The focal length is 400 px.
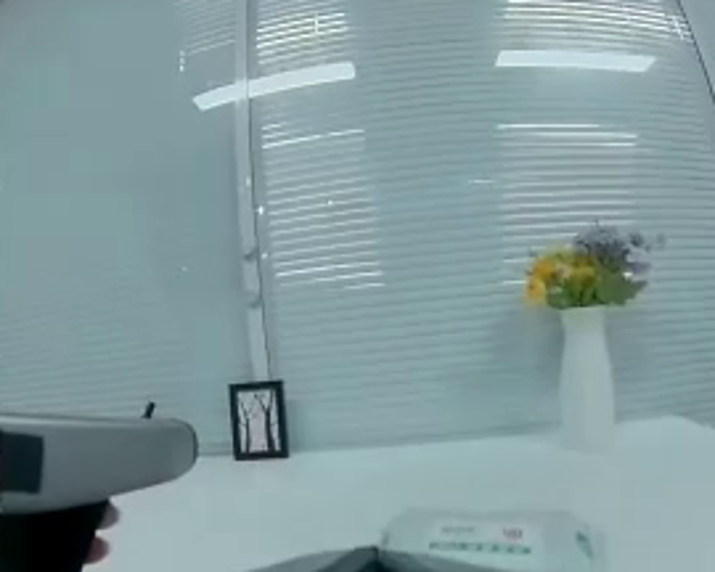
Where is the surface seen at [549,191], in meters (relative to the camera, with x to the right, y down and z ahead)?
(0.388, -0.203, 0.769)

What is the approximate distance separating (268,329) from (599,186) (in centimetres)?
75.2

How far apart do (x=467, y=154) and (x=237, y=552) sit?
0.79 metres

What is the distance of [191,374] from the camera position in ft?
2.65

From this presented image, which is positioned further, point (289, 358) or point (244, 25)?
point (244, 25)

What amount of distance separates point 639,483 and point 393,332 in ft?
1.66

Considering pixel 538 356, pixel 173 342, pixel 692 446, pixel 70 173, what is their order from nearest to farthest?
1. pixel 692 446
2. pixel 538 356
3. pixel 173 342
4. pixel 70 173

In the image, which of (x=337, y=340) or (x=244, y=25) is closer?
(x=337, y=340)

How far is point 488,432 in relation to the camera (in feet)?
2.38

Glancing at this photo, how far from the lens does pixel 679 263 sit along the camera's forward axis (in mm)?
711

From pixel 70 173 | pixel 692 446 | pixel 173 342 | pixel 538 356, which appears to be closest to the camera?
pixel 692 446

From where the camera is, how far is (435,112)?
0.82 meters

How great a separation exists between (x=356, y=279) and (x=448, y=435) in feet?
1.20

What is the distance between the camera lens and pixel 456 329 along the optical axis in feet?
2.50

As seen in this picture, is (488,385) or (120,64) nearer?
(488,385)

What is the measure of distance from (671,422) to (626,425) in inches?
3.61

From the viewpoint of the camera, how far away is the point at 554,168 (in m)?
0.77

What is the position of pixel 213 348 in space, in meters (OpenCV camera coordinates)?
(-0.302, 0.124, 0.807)

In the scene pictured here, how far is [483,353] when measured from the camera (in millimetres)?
749

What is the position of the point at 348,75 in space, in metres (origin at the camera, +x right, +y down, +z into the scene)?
(-0.025, -0.463, 0.854)

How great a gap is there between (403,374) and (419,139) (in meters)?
0.48

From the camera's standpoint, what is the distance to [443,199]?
0.80 meters

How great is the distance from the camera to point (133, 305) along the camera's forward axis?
0.84 m
